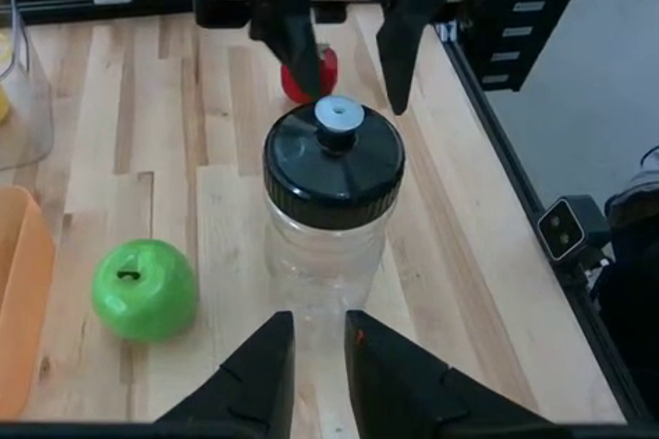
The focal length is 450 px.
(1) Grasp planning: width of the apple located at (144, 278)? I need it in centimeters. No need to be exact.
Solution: roughly 8 cm
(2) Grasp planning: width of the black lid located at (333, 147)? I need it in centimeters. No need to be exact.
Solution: roughly 6 cm
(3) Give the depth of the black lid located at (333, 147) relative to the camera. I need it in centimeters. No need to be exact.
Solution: It's 20 cm away.
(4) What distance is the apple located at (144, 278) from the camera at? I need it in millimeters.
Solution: It's 331 mm away.
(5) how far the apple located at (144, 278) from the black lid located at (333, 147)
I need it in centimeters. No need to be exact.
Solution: They're about 19 cm apart.
